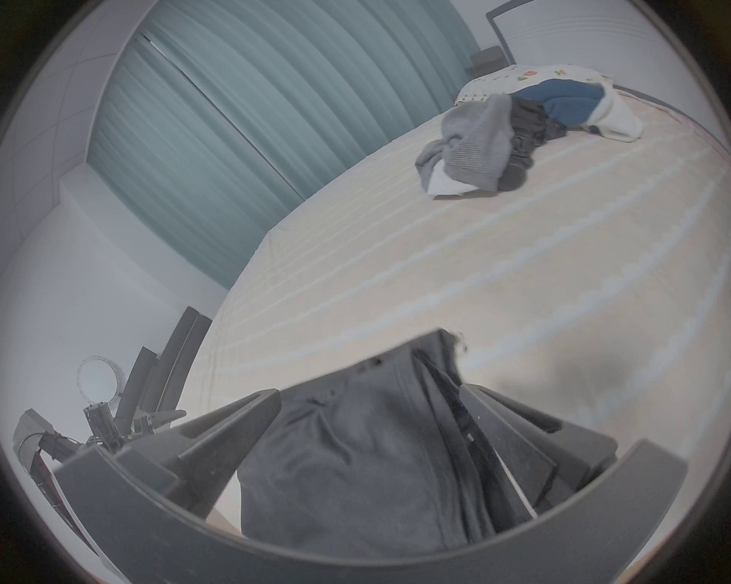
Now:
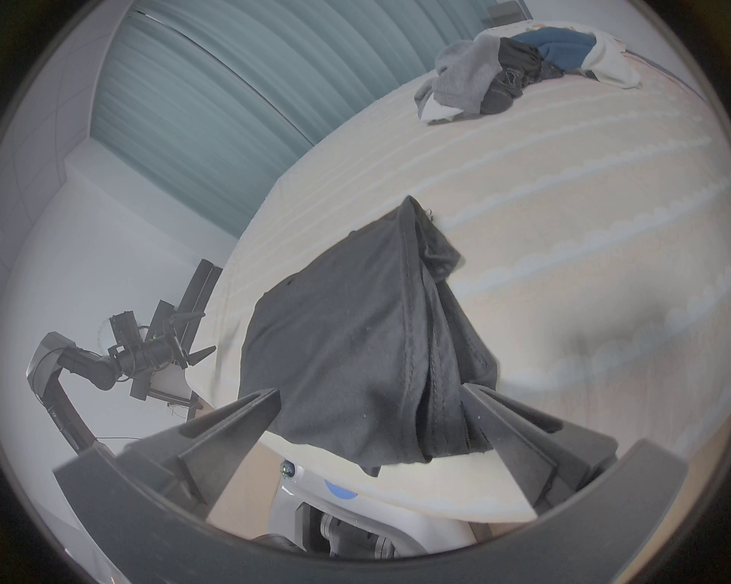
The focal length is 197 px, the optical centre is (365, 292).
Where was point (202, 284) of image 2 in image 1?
[186, 334]
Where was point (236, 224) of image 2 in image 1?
[224, 273]
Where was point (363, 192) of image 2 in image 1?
[369, 285]
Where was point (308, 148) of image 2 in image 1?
[299, 202]
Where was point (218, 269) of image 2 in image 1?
[205, 320]
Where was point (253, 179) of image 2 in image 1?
[243, 229]
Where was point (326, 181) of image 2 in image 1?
[321, 254]
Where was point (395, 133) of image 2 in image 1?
[396, 203]
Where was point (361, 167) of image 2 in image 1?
[362, 246]
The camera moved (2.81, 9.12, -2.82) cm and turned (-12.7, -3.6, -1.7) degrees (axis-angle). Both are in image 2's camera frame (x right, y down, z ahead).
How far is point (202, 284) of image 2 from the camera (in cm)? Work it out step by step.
Same point in image 1: (186, 334)
Lens distortion: too large to triangulate
Estimated depth ≈ 183.9 cm
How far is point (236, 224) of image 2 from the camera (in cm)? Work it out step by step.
Same point in image 1: (224, 273)
Lens distortion: too large to triangulate
Estimated depth ≈ 203.1 cm
